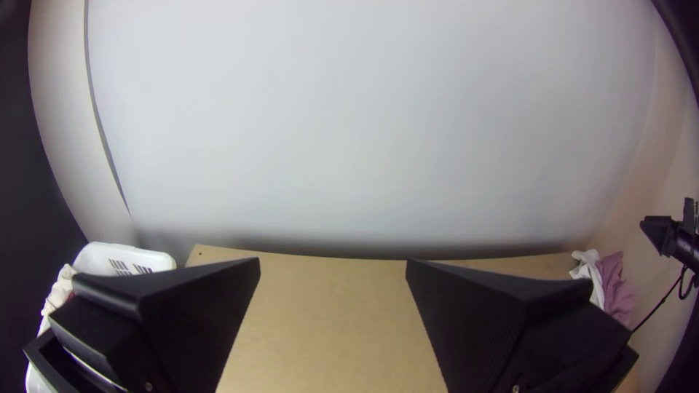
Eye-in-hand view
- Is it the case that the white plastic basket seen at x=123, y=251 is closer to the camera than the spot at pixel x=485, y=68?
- No
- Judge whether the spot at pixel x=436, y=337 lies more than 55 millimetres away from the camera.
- Yes
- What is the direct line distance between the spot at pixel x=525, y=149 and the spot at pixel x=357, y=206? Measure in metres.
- I get 0.442 metres.
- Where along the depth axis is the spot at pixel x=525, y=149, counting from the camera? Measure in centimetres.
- 46.2 centimetres or so.
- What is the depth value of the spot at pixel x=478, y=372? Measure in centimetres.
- I'd say 5.1 centimetres.
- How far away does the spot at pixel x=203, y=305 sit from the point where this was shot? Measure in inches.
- Looks like 2.5 inches.
